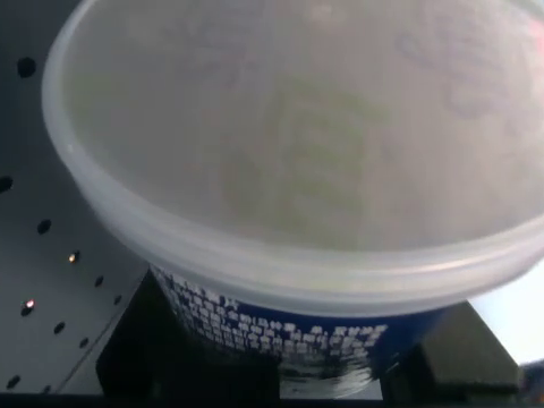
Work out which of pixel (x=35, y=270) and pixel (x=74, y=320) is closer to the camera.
Pixel (x=35, y=270)
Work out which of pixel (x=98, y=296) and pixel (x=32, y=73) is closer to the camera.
Pixel (x=32, y=73)
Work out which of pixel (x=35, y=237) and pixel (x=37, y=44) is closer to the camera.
Pixel (x=37, y=44)
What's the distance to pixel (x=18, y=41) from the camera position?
About 3.6 in
